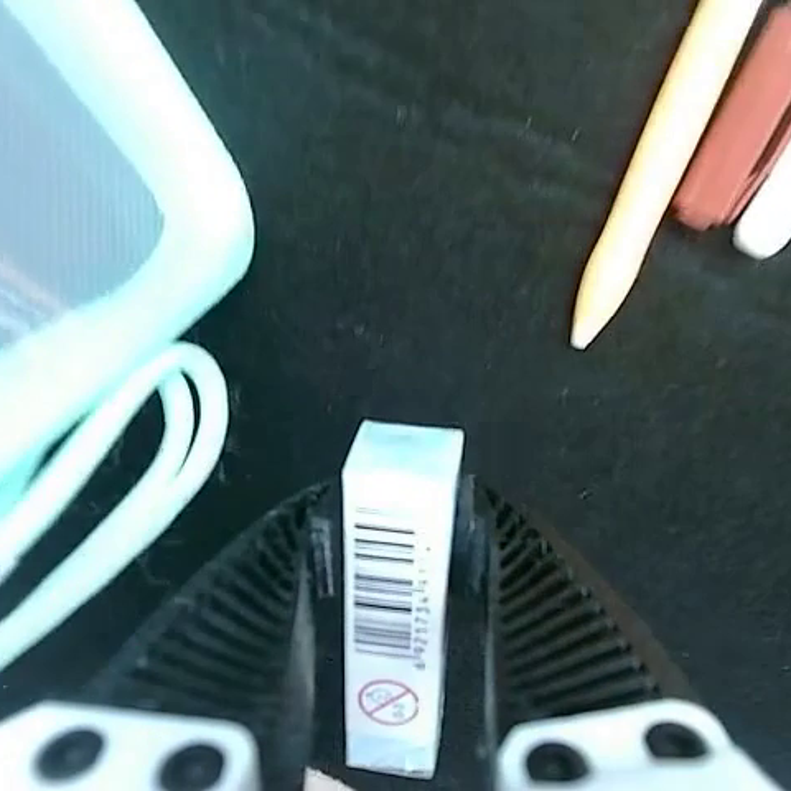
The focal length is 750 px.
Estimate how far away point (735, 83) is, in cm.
16.1
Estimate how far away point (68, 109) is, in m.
0.171
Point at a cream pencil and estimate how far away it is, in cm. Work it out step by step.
Location: (656, 165)
Edge pixels: (631, 157), (679, 179)
Size in the image = √((679 - 631)² + (179 - 157)²) = 53 px
Physical size ≈ 1.2 cm
Depth = focal length · physical size / size in the image = 750 · 1.2 / 53 = 17.0 cm
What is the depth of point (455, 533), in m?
0.136
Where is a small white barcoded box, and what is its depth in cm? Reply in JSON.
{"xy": [396, 618], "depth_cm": 13.8}
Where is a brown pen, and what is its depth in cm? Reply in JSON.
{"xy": [755, 107], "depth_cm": 16.3}
